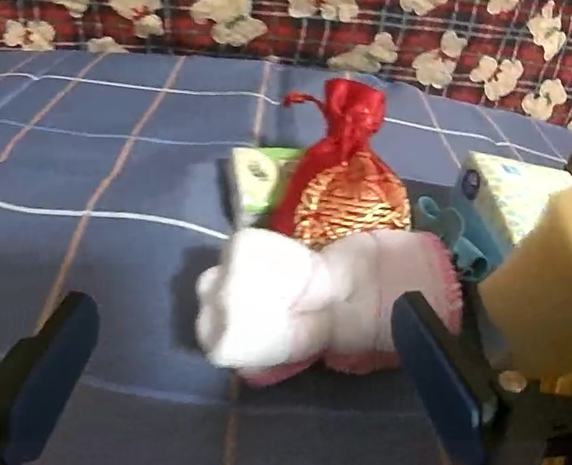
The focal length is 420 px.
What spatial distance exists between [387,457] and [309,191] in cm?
12.4

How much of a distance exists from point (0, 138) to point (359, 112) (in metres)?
0.258

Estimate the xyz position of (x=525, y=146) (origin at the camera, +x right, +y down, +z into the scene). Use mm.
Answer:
(267, -86, 393)

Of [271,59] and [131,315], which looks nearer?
[131,315]

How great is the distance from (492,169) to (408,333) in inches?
6.40

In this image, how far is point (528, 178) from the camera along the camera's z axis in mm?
221

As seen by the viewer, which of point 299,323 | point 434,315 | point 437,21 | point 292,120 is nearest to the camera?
point 434,315

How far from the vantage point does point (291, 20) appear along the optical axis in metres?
0.384

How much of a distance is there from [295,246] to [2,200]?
7.28 inches

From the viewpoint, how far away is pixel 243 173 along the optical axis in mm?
223

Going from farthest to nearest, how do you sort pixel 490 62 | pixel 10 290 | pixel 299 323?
pixel 490 62, pixel 10 290, pixel 299 323

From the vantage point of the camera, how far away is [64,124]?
27.9cm

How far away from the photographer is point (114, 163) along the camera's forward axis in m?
0.252

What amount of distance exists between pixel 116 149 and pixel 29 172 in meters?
0.063

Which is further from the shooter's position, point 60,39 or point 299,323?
point 60,39

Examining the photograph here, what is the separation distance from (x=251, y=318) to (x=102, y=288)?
88 mm

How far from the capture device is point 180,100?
334 millimetres

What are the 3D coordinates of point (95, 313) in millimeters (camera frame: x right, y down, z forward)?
(-53, 24, 106)

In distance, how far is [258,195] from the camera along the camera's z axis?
0.215 m

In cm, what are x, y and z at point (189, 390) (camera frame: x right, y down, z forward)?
(-3.7, 6.5, 15.5)

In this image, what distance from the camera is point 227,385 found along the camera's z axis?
16.1cm

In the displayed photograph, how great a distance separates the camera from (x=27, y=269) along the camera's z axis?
178 mm

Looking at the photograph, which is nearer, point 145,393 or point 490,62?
point 145,393
